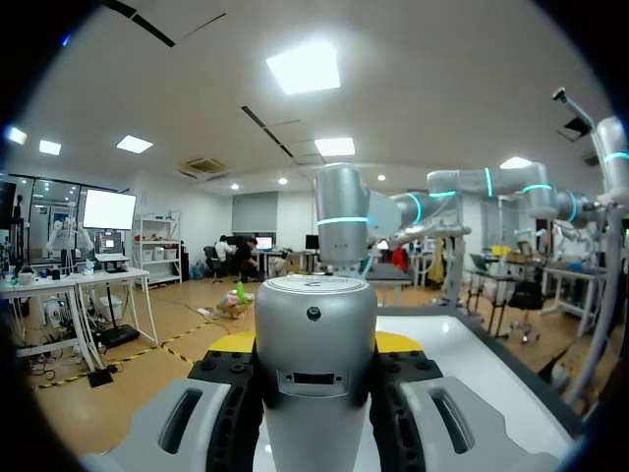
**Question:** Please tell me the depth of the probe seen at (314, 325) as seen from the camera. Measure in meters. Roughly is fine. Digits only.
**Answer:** 0.07

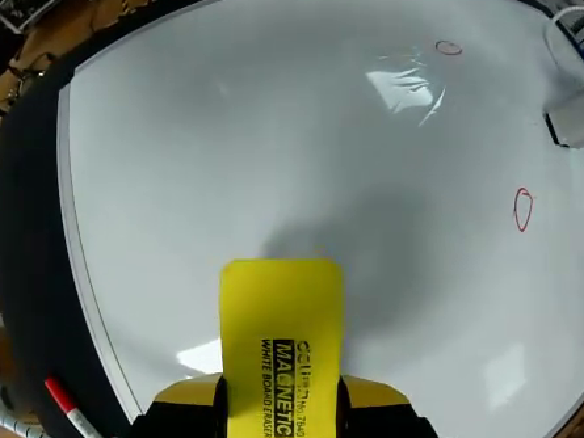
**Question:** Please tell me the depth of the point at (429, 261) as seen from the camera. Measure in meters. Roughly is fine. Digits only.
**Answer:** 0.16

